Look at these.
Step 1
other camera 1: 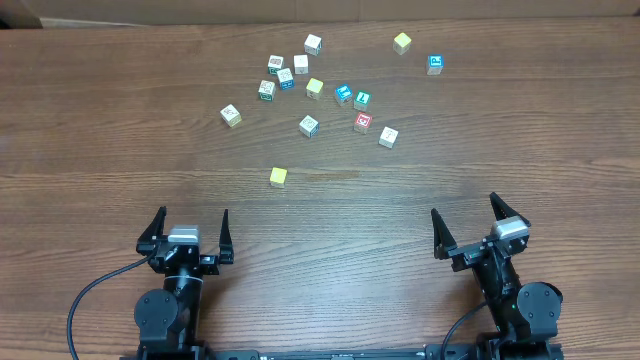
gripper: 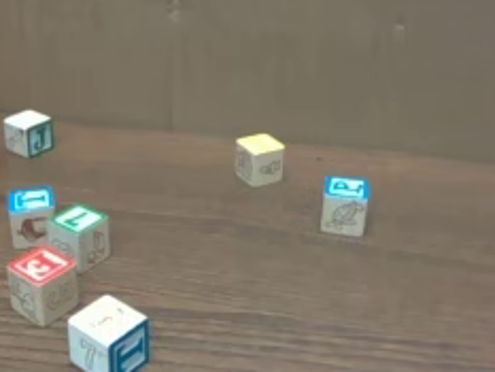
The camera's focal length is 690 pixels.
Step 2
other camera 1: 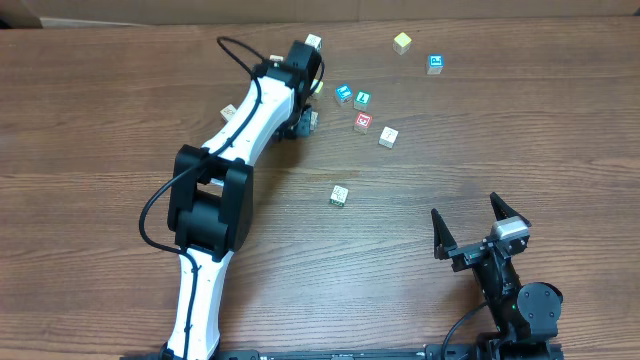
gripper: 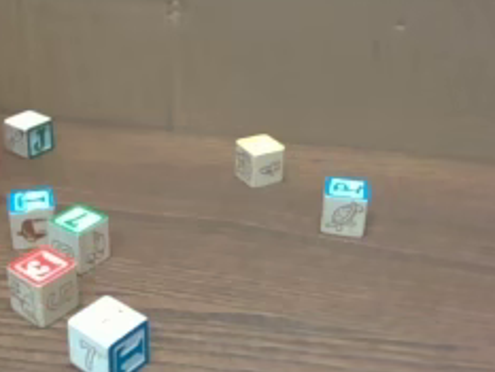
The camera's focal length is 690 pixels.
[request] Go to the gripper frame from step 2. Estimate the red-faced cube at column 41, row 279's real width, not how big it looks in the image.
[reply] 4.1 cm
